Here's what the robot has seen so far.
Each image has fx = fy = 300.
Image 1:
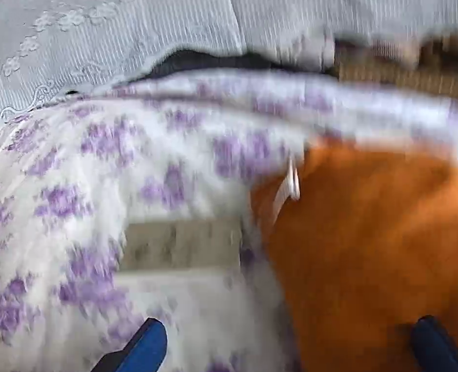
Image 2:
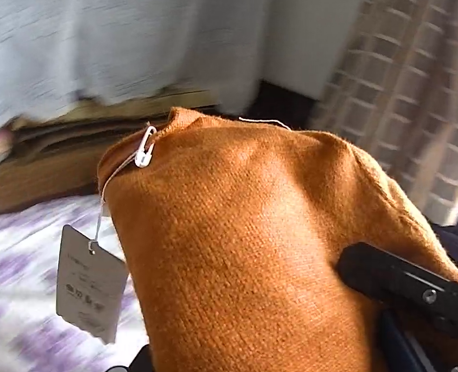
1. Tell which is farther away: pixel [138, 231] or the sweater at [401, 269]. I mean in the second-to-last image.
Pixel [138, 231]
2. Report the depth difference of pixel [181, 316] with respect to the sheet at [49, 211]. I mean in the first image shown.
-8.0 cm
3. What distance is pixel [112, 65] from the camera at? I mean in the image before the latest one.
47.4 cm
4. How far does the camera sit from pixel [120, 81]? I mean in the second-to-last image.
49.2 cm
